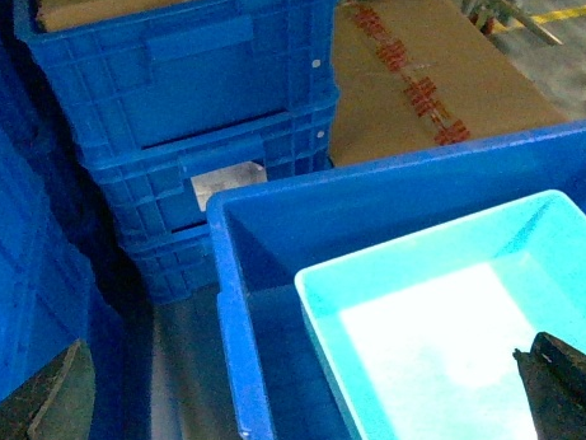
**distance from camera to pixel column 172, row 267? Roughly is fine. Write numbers in words.**
seventy-five centimetres

**At what distance from the camera does pixel column 4, row 307 appear? Roughly is fine. Write numbers in words.**
forty-four centimetres

**Find the distance between pixel column 370, row 54 and the camera. Roughly is fine. Write numbers in words.**
ninety-five centimetres

**In terms of depth, which comes first from the camera: pixel column 170, row 216 or pixel column 8, row 140?**
pixel column 8, row 140

**Give the depth of pixel column 553, row 233 relative to the camera. Roughly is fine. Write numbers in words.**
sixty centimetres

**I'd like the distance from the camera to pixel column 346, row 382. Roughly is fine. Write numbers in words.**
fifty-five centimetres

**Distance, pixel column 8, row 140 to pixel column 346, row 382? Roughly is fine. Write numbers in words.**
forty-three centimetres

